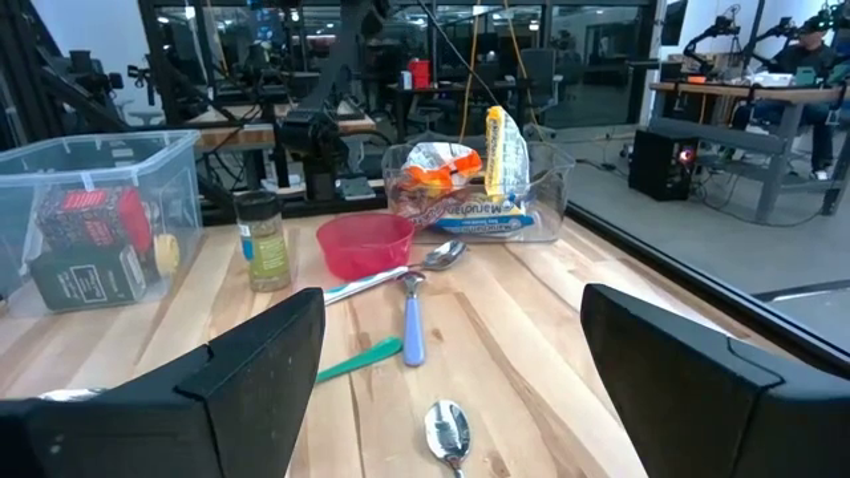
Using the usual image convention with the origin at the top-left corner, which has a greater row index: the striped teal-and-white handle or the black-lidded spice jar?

the striped teal-and-white handle

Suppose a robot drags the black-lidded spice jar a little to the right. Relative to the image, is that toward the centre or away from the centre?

toward the centre

